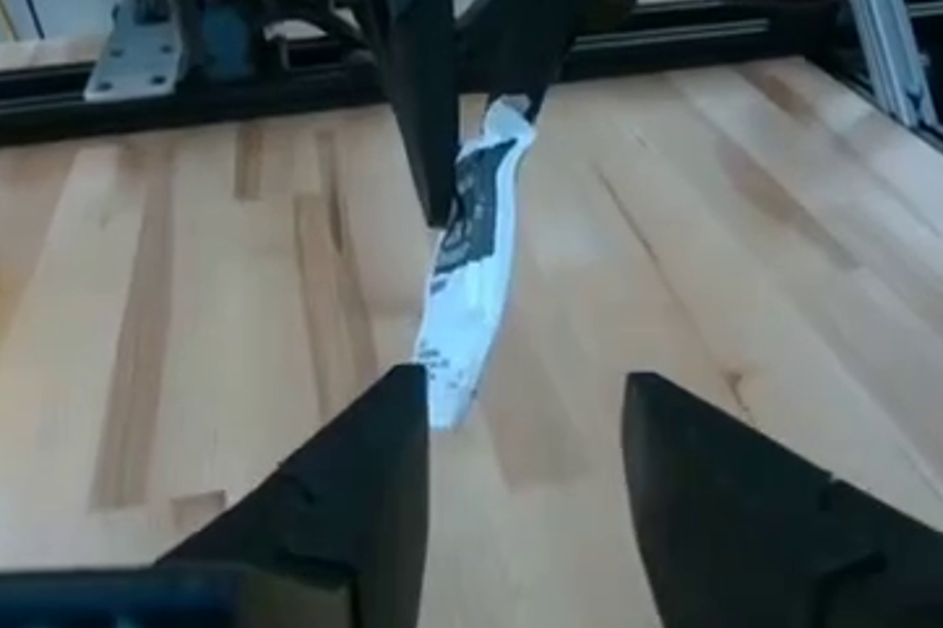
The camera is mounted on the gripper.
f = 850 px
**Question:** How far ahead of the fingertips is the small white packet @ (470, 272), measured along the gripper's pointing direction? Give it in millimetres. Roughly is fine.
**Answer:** Approx. 27 millimeters

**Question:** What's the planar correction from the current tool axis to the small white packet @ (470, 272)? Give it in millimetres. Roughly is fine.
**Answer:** 8 millimeters left, 8 millimeters up

